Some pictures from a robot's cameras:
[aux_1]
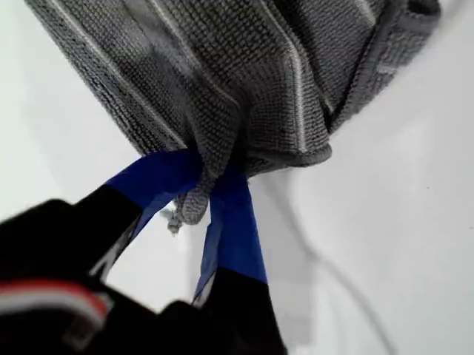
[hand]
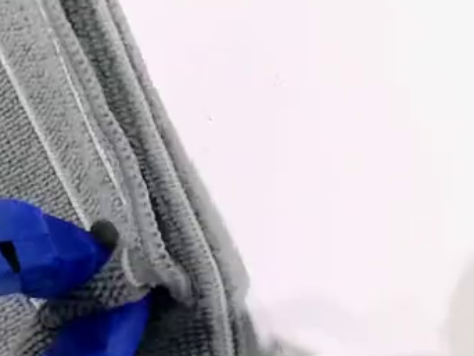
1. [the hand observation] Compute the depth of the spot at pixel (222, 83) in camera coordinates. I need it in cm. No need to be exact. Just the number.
14
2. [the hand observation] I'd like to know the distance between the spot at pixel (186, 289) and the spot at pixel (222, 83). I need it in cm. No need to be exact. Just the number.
5
